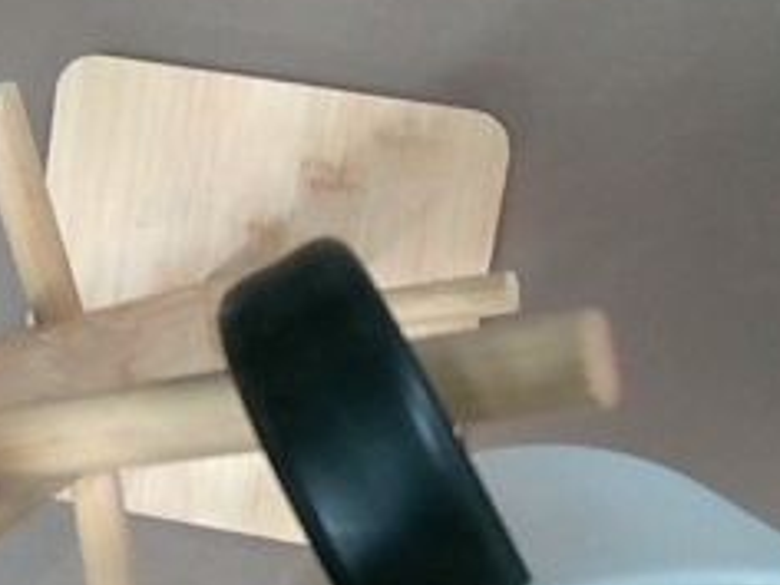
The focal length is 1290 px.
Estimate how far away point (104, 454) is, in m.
0.15
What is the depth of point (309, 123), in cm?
45.0
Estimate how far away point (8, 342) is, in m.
0.19
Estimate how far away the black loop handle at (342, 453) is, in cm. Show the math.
Real size ~ 1.5 cm
Edge pixels: (284, 484), (437, 405)
Size in pixels = sqrt((437 - 284)**2 + (484 - 405)**2) = 172 px
Distance from the camera = focal length * real size / size in pixels = 1290 * 1.5 / 172 = 11.2 cm
